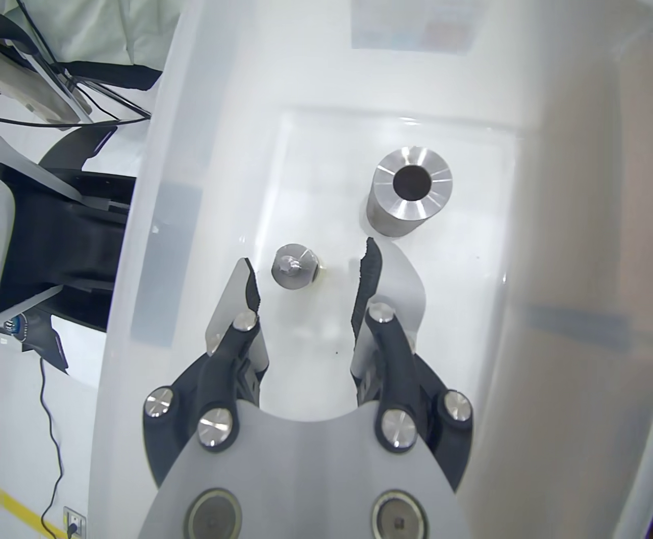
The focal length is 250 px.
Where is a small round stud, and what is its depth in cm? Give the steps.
Location: (294, 266)
Edges: (288, 289), (302, 245)
Size in the image = sqrt((302 - 288)^2 + (289 - 245)^2) = 46 px
Actual size ≈ 2.5 cm
Distance = focal length * actual size / size in the image = 250 * 2.5 / 46 = 13.6 cm
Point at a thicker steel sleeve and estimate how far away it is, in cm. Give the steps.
Location: (410, 192)
Edges: (383, 158), (426, 219)
Size in the image = sqrt((426 - 383)^2 + (219 - 158)^2) = 75 px
Actual size ≈ 3.8 cm
Distance = focal length * actual size / size in the image = 250 * 3.8 / 75 = 12.7 cm
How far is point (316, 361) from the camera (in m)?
0.17
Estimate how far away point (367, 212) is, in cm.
16.5
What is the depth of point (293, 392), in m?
0.17
